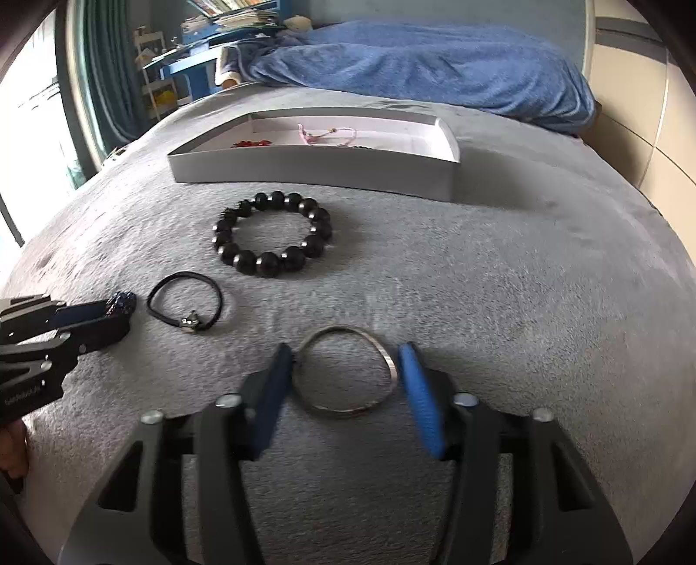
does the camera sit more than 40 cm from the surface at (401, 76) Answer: yes
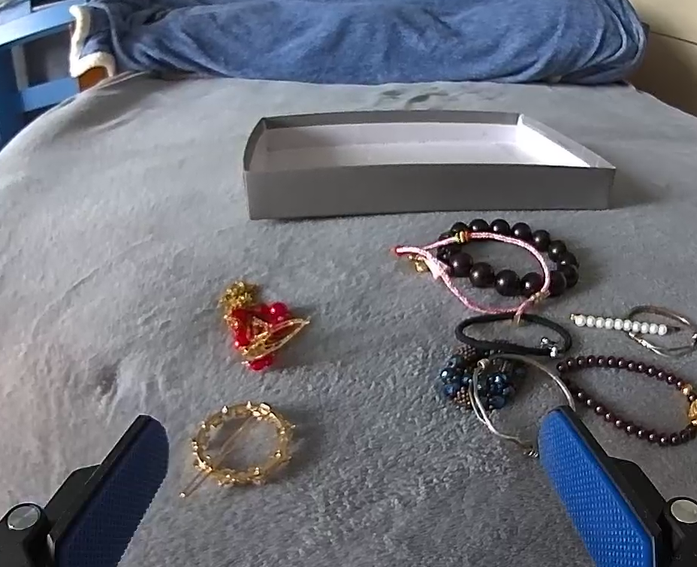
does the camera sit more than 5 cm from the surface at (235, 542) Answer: yes
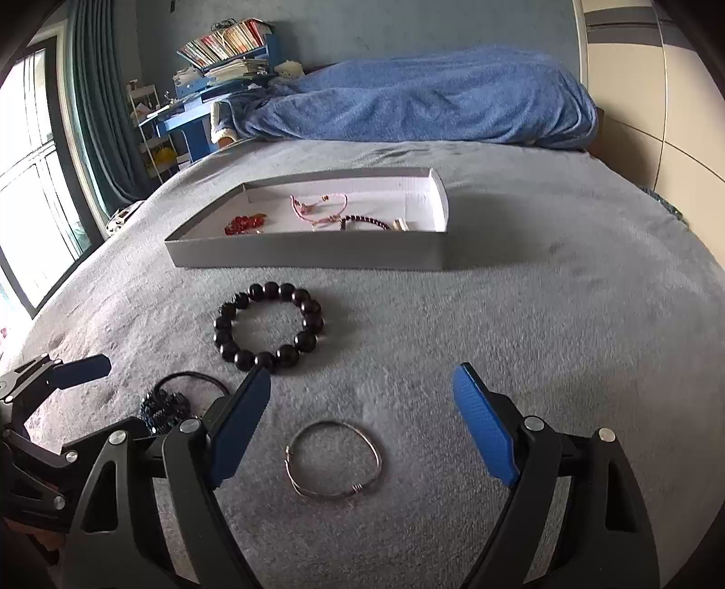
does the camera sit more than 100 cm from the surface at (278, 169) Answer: no
